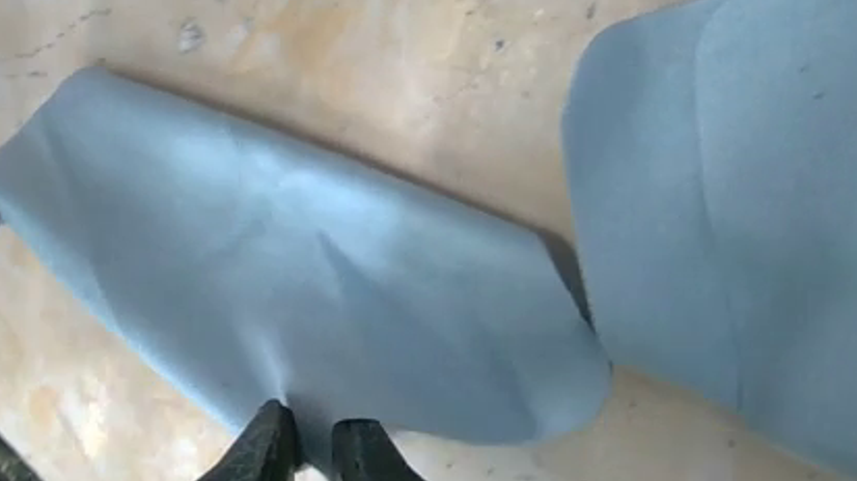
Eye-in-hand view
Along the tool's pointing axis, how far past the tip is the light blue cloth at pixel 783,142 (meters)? Approximately 0.009 m.
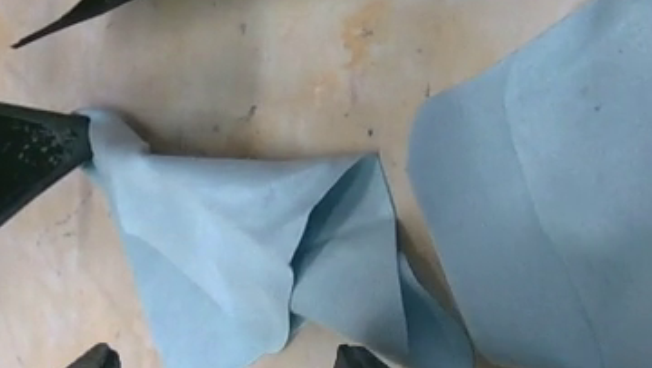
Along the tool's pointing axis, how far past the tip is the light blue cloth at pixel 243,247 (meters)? Approximately 0.034 m.
